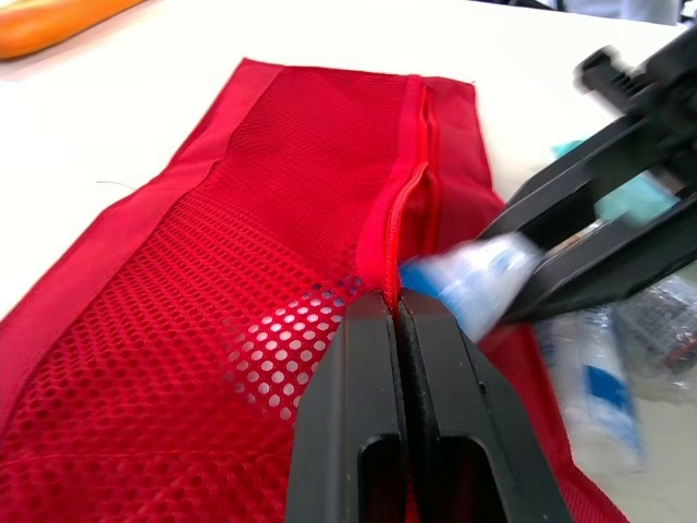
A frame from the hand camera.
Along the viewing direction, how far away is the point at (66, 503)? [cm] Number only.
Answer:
9.2
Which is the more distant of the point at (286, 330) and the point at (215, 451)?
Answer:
point at (286, 330)
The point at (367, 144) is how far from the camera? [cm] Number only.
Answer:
21.9
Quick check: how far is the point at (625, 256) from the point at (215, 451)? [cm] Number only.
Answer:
10.8
